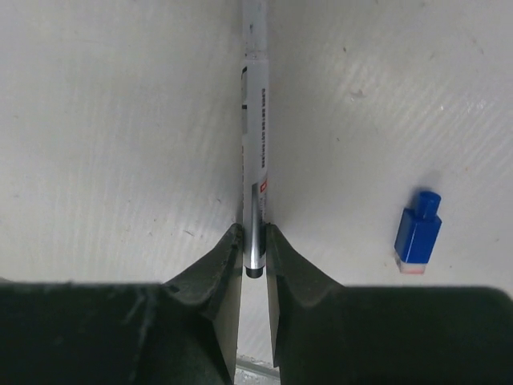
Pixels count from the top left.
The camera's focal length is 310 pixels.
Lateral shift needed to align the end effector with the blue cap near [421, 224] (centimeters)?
right by 7.2 centimeters
